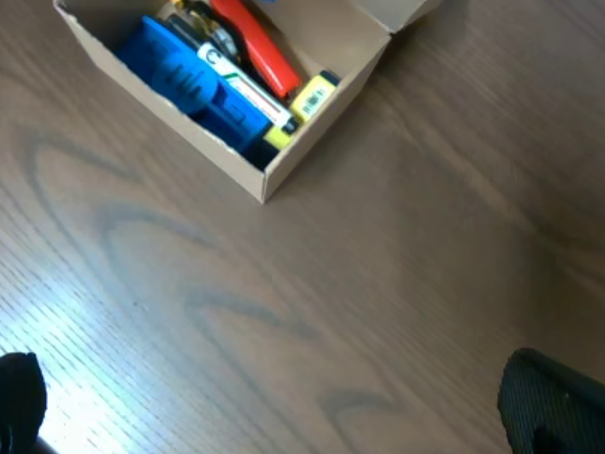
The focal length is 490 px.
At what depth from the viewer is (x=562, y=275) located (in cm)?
42.7

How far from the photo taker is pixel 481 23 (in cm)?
45.2

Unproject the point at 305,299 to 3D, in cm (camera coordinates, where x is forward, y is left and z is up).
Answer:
(40.0, -0.2, -5.9)

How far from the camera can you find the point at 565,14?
18.21 inches

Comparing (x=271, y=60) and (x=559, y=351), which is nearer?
(x=271, y=60)

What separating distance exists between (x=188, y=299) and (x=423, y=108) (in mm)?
262

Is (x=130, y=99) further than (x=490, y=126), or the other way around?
(x=490, y=126)

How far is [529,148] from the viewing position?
44.0 centimetres

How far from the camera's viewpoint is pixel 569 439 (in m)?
0.08

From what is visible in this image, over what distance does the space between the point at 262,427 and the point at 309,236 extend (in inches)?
6.14

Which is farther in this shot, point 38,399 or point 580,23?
point 580,23

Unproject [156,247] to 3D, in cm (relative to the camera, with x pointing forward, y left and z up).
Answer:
(39.3, 12.1, -1.7)

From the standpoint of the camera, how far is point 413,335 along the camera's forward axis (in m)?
0.41

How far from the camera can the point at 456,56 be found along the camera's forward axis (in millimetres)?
445

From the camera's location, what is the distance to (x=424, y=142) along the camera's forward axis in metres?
0.43

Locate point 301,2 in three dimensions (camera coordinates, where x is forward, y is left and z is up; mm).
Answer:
(368, 1, 173)

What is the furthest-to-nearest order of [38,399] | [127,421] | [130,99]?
[130,99]
[127,421]
[38,399]

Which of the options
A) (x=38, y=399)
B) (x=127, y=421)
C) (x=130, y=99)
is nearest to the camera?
(x=38, y=399)

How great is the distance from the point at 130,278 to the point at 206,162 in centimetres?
11.5

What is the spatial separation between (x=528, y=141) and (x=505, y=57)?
3.17 inches

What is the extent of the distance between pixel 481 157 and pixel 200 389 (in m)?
0.31

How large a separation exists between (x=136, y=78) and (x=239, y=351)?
0.726 ft

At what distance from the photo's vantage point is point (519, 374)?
90mm
